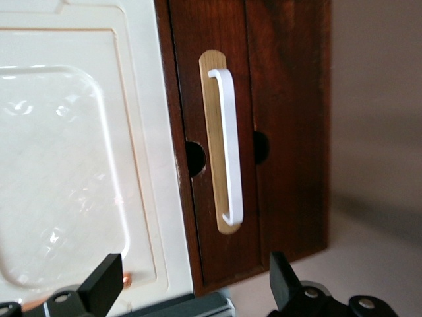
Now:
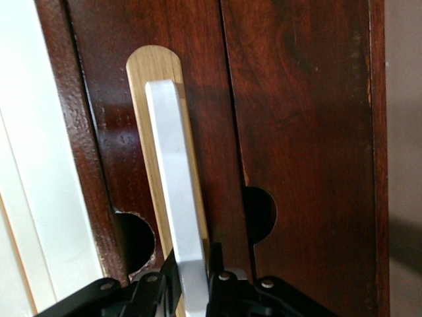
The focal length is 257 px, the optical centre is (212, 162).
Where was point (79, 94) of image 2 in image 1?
[174, 73]
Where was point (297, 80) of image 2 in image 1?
[286, 72]
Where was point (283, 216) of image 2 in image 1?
[275, 150]
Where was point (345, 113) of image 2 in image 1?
[310, 92]
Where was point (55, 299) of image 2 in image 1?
[151, 189]
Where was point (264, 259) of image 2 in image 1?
[264, 175]
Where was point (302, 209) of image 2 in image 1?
[285, 147]
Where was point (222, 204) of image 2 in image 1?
[244, 139]
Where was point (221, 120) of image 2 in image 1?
[247, 92]
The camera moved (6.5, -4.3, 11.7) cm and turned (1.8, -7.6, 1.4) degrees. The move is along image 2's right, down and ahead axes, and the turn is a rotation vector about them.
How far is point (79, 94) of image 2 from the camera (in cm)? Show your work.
Match in image 1: (174, 73)
Lens distortion: small
With the camera's turn undone = (174, 73) rotated by (-1.8, 7.6, -1.4) degrees = (207, 83)
Parallax in x = 207 − 79 = 128 px
Pixels from centre = 207 − 212 = -5 px
Depth = (focal length × move right − pixels from centre × move ahead) / parallax = (257 × 6.5 − (-5) × 11.7) / 128 = (1670.5 − (-58.5)) / 128 = 1729 / 128 = 13.5 cm
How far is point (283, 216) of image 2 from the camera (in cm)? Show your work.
Match in image 1: (275, 150)
Lens distortion: small
With the camera's turn undone = (275, 150) rotated by (-1.8, 7.6, -1.4) degrees = (312, 156)
Parallax in y = 156 − 216 = -60 px
Pixels from centre = 156 − 162 = -6 px
Depth = (focal length × move down − pixels from centre × move ahead) / parallax = (257 × (-4.3) − (-6) × 11.7) / (-60) = (-1105.1 − (-70.2)) / (-60) = -1034.9 / (-60) = 17.2 cm
